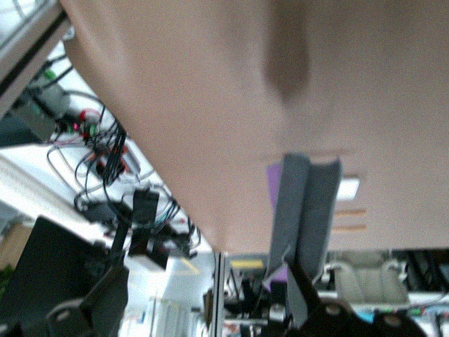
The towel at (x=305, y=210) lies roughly 16 cm from the fingertips.
